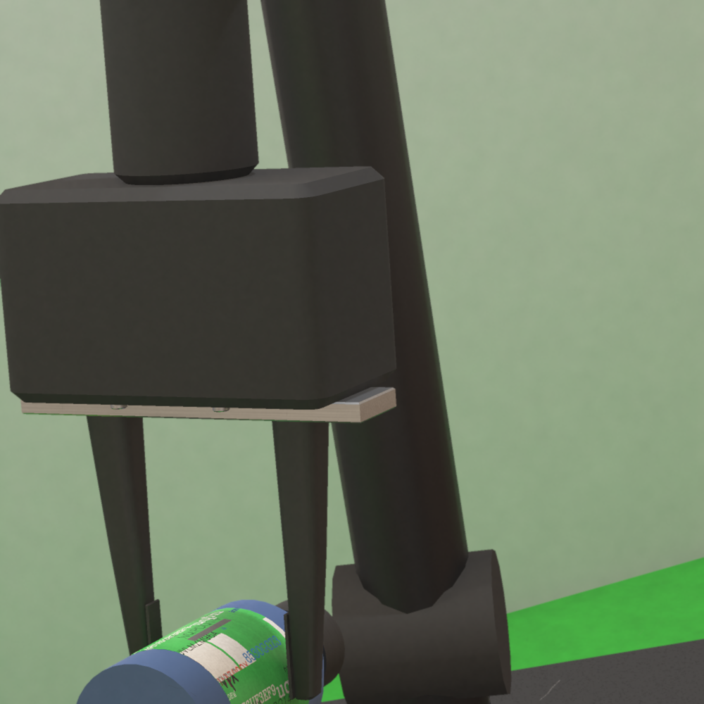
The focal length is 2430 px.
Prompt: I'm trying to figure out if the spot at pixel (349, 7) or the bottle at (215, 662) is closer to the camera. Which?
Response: bottle at (215, 662)

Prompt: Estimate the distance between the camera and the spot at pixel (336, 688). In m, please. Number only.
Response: 3.3

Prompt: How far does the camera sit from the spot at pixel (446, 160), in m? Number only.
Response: 3.2

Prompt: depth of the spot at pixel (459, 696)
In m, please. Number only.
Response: 1.2

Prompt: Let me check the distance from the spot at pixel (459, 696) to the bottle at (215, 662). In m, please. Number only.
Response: 0.5

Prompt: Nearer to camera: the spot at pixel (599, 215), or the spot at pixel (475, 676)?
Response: spot at pixel (475, 676)

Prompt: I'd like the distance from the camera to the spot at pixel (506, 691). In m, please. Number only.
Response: 1.2

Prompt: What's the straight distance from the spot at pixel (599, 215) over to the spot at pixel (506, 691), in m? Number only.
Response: 2.1

